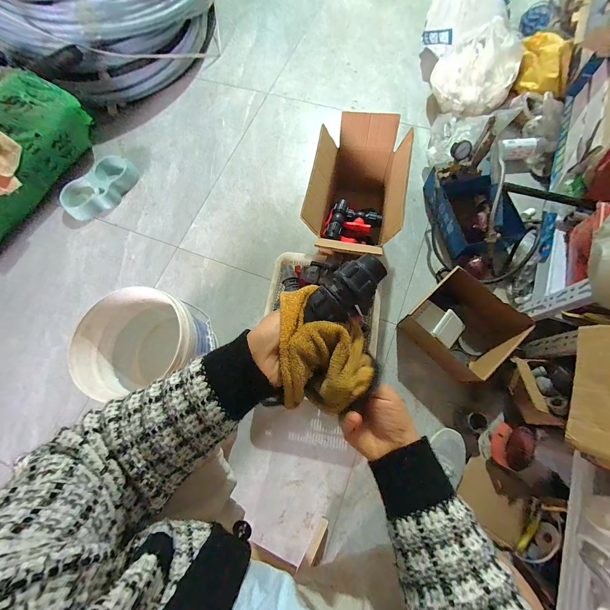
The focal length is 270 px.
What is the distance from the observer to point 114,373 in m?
0.680

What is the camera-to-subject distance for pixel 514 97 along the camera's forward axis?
95.8cm

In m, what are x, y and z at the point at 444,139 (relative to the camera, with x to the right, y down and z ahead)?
(0.482, -0.572, 0.915)

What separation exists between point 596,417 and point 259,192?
3.444 feet

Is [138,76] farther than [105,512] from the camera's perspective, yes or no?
Yes

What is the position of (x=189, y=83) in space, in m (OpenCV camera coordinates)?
(-0.557, -1.069, 1.279)

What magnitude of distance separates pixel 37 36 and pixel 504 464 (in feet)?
8.042

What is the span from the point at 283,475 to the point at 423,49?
5.923 ft

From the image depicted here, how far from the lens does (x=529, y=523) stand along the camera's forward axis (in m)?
0.654

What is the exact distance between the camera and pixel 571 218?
71.4cm

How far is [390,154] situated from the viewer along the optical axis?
31.82 inches

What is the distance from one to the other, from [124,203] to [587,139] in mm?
1523

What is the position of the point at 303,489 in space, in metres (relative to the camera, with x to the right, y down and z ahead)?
(-0.005, 0.498, 0.715)

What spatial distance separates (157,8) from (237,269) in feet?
4.194

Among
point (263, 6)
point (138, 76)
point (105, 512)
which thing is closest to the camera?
point (105, 512)

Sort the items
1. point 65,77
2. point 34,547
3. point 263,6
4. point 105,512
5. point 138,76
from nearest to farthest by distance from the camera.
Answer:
1. point 34,547
2. point 105,512
3. point 65,77
4. point 138,76
5. point 263,6

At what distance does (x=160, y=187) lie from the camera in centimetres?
107.9

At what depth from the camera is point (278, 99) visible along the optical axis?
46.45 inches

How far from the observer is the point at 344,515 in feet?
2.321

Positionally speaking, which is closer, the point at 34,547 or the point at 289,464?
the point at 34,547

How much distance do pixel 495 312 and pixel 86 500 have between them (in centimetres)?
88.2

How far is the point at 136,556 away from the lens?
186 millimetres

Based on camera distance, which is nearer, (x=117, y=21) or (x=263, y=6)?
(x=117, y=21)
